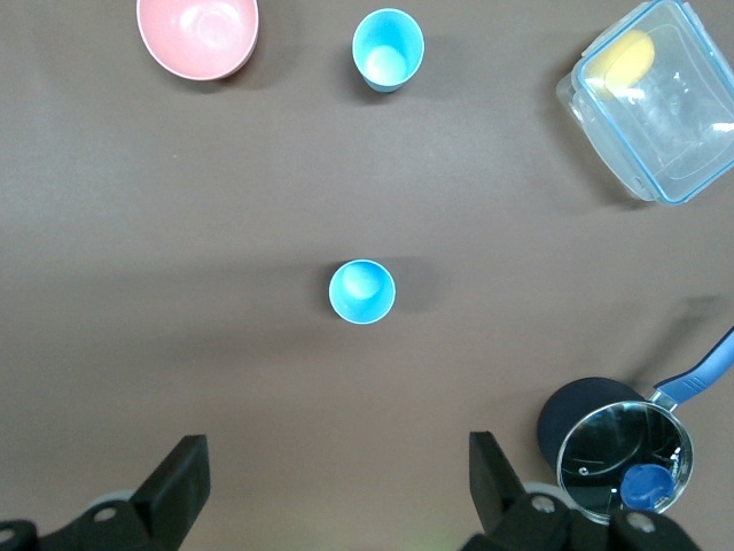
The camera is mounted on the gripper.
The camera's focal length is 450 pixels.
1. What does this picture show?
A gripper's view looking down on a grayish-brown surface with a pink bowl, two blue cups, a clear container holding something yellow, and a dark pot with a lid and a blue handle.
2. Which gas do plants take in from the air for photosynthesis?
Carbon dioxide
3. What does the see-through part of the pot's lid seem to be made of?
It seems to be made of glass.
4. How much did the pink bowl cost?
The photo can't show that.
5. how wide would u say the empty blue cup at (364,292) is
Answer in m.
0.085 meters
